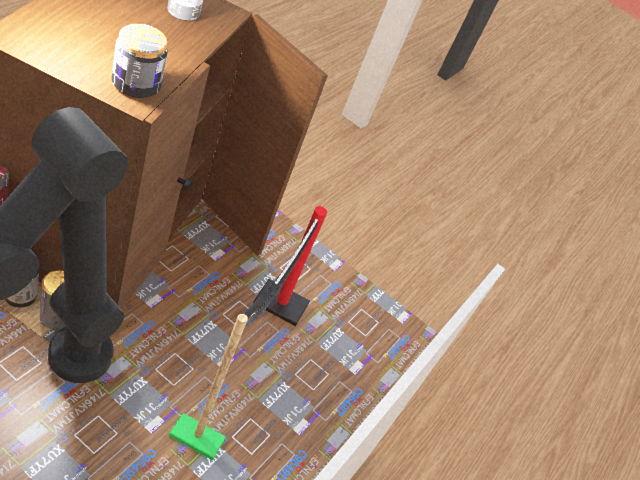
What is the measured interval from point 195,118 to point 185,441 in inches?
24.63

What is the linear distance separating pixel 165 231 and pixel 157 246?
0.037 metres

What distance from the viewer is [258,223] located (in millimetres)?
1838

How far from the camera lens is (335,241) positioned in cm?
288.0

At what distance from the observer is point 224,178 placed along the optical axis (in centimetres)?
186.5

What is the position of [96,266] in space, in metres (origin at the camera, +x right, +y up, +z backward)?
(-0.376, -0.045, -1.306)

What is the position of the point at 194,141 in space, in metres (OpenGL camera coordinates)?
(-0.294, 0.231, -1.821)

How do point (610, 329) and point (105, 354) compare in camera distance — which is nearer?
point (105, 354)

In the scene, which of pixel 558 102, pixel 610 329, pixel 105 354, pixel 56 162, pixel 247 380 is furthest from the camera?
pixel 558 102

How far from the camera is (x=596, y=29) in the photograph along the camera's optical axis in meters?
4.806

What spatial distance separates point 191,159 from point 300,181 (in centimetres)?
128.7

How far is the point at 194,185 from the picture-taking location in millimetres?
1938

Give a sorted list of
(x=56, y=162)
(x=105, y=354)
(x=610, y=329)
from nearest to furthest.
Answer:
(x=56, y=162)
(x=105, y=354)
(x=610, y=329)

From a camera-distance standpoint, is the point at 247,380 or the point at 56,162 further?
the point at 247,380

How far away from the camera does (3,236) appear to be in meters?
1.113

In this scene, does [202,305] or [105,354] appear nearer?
[105,354]

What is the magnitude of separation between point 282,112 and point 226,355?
1.865 feet

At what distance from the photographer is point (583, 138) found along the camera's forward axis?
153.36 inches

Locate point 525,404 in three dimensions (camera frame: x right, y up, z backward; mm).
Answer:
(696, -557, -2629)

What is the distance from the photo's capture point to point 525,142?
371.2 centimetres

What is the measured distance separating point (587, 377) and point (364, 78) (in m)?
1.477

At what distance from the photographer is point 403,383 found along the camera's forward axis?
1418 millimetres

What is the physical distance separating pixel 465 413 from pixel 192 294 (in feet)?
3.832
